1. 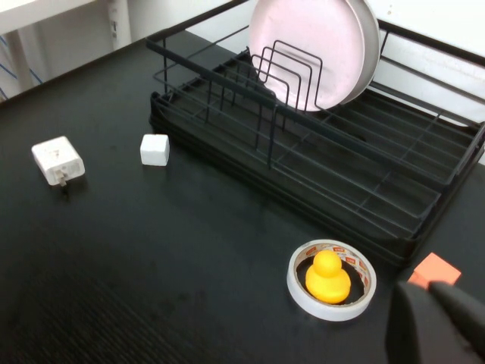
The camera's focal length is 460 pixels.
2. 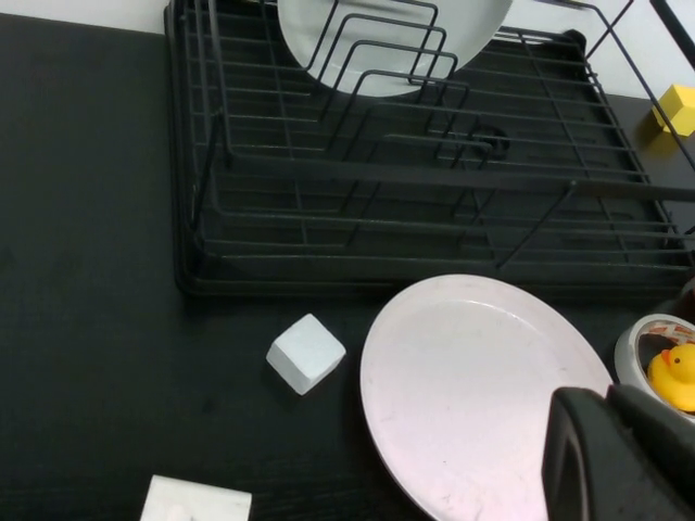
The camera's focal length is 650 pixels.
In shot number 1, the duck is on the right.
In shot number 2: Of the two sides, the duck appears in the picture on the right.
